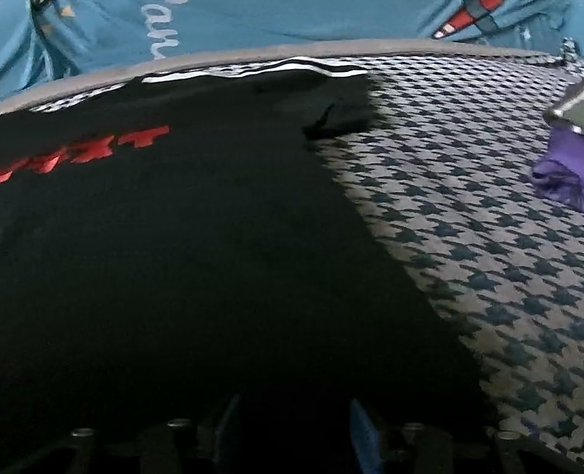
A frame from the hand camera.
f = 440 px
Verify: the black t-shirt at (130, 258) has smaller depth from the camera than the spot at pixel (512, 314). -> Nope
